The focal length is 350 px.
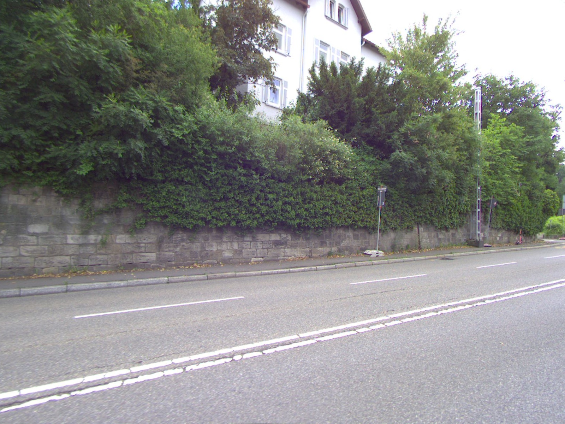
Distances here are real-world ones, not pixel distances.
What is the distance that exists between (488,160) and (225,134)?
20.1 m

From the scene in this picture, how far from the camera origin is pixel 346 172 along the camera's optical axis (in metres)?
14.8

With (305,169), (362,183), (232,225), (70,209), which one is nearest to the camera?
(70,209)

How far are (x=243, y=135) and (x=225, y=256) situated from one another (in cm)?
396

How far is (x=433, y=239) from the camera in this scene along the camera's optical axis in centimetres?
1935

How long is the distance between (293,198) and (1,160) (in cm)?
873

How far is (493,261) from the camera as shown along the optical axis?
515 inches

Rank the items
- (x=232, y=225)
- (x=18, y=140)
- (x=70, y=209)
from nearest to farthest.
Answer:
(x=18, y=140), (x=70, y=209), (x=232, y=225)

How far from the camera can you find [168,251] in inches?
420

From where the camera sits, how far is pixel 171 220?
10.6 metres

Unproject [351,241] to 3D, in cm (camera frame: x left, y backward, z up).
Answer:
(-299, -1544, -124)

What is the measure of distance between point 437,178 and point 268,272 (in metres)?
10.8

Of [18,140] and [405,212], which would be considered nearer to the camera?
[18,140]

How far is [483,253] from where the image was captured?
16.6 m

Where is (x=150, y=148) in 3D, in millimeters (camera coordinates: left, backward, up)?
(3764, -9740, 1746)

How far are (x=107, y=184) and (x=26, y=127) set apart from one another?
7.66 feet

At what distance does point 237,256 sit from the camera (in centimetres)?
1201

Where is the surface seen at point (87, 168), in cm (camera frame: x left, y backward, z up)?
(497, -859, 106)

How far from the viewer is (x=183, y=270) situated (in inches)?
399

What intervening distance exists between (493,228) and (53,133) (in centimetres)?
2582

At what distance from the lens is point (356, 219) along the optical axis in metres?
15.4

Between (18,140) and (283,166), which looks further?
(283,166)
